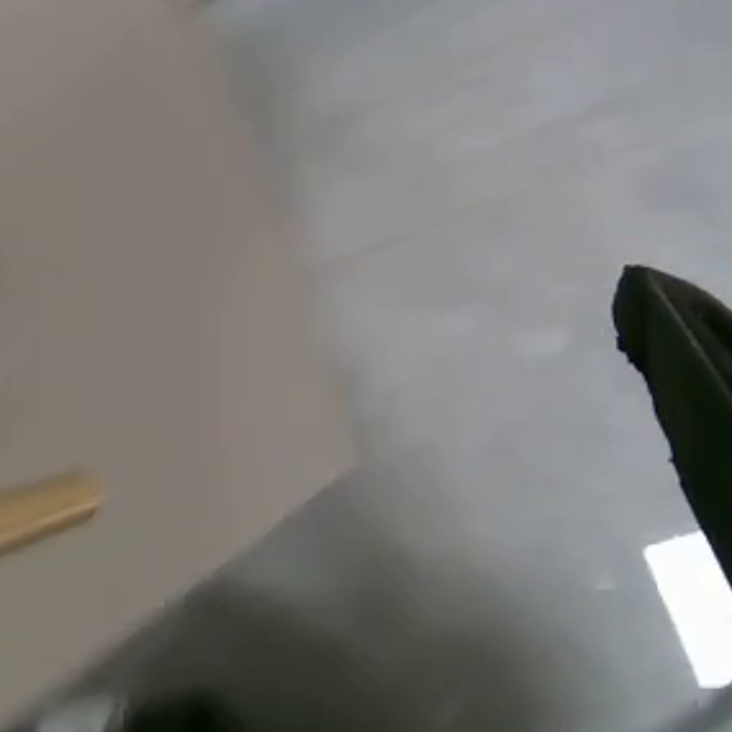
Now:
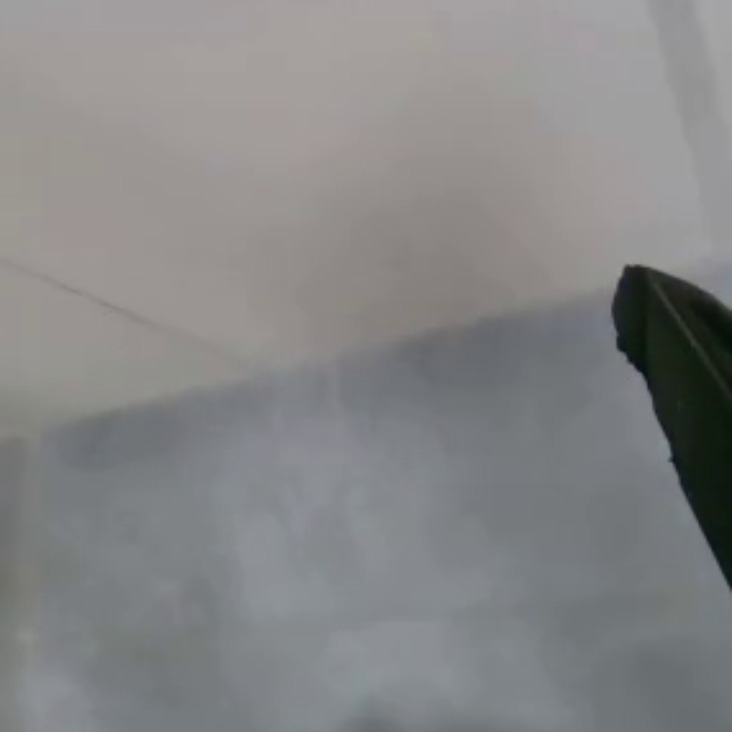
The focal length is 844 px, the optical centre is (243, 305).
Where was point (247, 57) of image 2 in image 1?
out of view
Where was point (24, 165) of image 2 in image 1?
out of view
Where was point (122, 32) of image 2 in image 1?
out of view
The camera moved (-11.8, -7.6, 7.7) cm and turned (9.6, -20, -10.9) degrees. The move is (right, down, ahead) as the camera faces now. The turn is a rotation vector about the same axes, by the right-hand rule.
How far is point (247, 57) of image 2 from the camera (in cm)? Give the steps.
Match in image 1: out of view, so can't triangulate
Depth ≈ 31.1 cm
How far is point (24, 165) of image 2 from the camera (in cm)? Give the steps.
Match in image 1: out of view, so can't triangulate
Depth ≈ 36.8 cm
